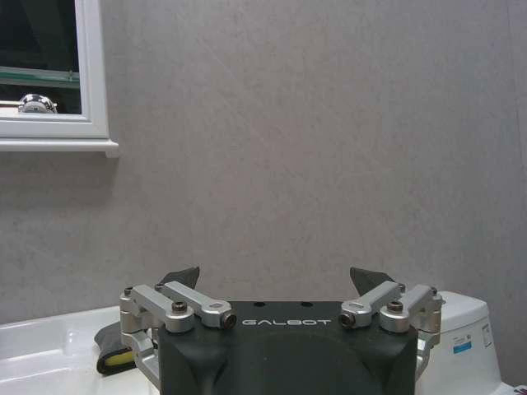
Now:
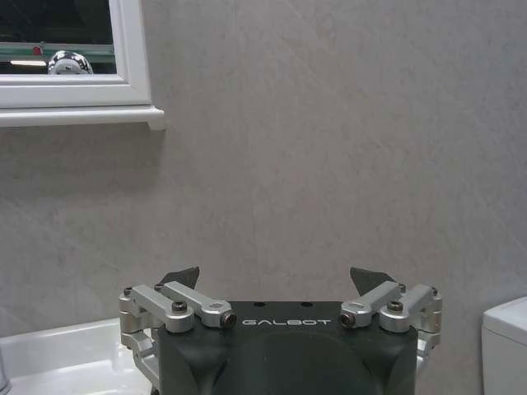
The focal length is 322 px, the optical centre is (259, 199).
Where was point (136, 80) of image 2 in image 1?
[97, 119]
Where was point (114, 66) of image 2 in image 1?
[79, 107]
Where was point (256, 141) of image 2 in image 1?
[194, 169]
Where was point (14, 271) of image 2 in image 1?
out of view
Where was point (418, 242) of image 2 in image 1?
[327, 252]
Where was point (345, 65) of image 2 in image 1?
[267, 112]
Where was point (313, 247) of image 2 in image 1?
[240, 255]
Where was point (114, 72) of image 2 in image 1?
[79, 112]
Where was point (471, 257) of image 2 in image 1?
[370, 265]
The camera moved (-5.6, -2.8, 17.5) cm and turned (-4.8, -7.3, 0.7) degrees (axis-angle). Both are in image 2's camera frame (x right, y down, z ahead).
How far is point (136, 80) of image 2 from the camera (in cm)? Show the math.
Same point in image 1: (97, 119)
Lens distortion: small
Without the rotation = (97, 119) rotated by (4.8, 7.3, -0.7) degrees = (141, 97)
Disparity in y = 97 - 80 = 17 px
Pixels from centre = 97 - 199 = -102 px
Depth = (focal length * move down - pixels from centre * move ahead) / disparity = (322 * (-2.8) - (-102) * 17.5) / 17 = (-901.6 - (-1785)) / 17 = 883.4 / 17 = 52.0 cm
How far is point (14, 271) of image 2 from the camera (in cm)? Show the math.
Same point in image 1: out of view, so can't triangulate
Depth ~ 57.0 cm
